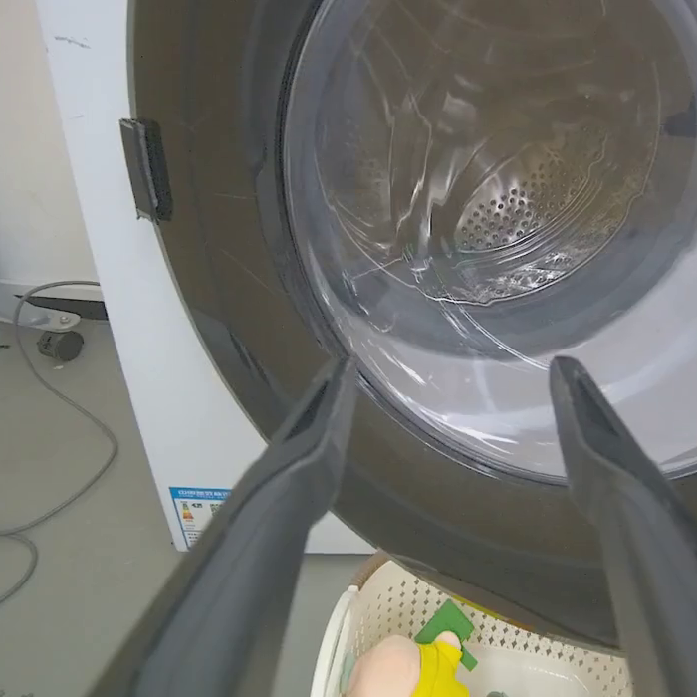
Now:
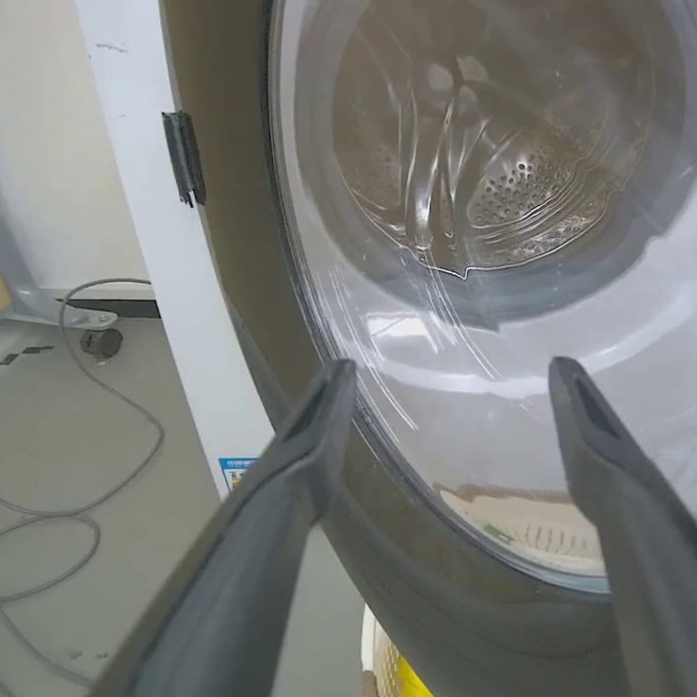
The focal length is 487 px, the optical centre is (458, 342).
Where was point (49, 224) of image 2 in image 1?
[14, 217]
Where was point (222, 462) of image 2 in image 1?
[173, 491]
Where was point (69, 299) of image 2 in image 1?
[29, 296]
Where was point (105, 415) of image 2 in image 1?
[55, 425]
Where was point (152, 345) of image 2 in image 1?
[115, 351]
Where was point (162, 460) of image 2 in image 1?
[112, 479]
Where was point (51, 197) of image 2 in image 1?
[18, 189]
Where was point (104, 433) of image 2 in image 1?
[52, 445]
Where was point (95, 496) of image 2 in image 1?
[34, 515]
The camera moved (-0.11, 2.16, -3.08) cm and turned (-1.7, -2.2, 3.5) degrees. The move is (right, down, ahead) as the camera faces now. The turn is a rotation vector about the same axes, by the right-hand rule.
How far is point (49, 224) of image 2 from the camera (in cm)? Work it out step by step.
Match in image 1: (14, 217)
Lens distortion: too large to triangulate
Depth by eye ≈ 88.7 cm
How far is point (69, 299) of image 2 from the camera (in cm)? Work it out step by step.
Match in image 1: (29, 296)
Lens distortion: too large to triangulate
Depth by eye ≈ 95.8 cm
